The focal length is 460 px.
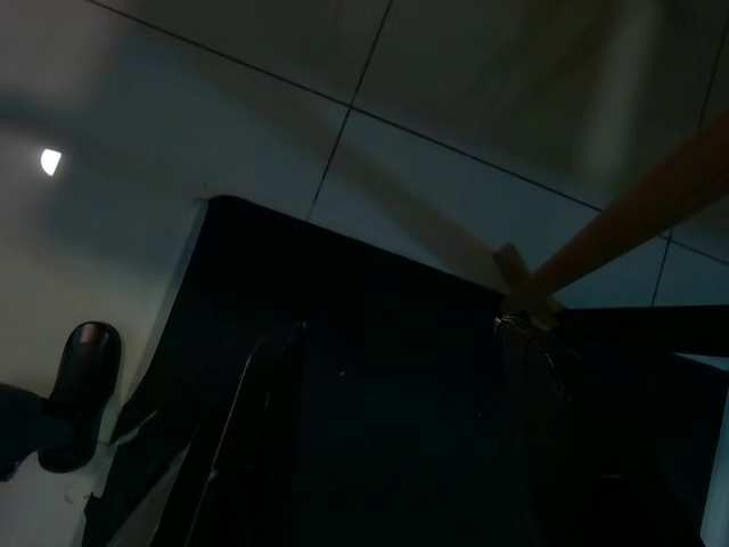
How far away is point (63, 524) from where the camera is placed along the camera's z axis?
0.582 m

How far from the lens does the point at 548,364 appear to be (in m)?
0.082

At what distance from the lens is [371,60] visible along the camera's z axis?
2.477 feet

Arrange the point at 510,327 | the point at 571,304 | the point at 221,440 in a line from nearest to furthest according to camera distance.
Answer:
1. the point at 221,440
2. the point at 510,327
3. the point at 571,304

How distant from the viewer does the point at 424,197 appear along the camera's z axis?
0.727 meters

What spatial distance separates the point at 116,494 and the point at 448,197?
24.90 inches

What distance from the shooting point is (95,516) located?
59.5 centimetres

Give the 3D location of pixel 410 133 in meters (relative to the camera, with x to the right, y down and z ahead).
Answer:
(0.073, -0.215, 0.742)

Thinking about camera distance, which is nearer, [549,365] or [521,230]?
[549,365]

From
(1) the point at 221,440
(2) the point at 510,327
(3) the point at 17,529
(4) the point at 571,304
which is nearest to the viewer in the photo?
(1) the point at 221,440

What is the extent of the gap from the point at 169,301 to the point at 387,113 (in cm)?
44.3

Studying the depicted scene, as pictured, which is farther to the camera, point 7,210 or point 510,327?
point 7,210

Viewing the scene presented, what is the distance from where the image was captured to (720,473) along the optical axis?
0.730 metres

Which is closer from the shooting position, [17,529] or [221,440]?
[221,440]

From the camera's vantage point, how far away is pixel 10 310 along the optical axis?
609 millimetres

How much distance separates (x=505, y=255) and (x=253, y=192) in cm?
40.3

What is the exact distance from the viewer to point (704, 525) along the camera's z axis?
0.713m

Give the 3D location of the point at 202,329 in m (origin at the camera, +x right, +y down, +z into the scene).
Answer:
(-0.230, 0.089, 0.641)

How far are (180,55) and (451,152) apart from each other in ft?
1.480

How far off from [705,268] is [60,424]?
101.0 centimetres

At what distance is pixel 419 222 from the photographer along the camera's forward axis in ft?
2.355

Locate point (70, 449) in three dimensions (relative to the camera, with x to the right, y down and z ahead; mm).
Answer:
(-383, 237, 588)

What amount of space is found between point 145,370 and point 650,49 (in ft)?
3.514
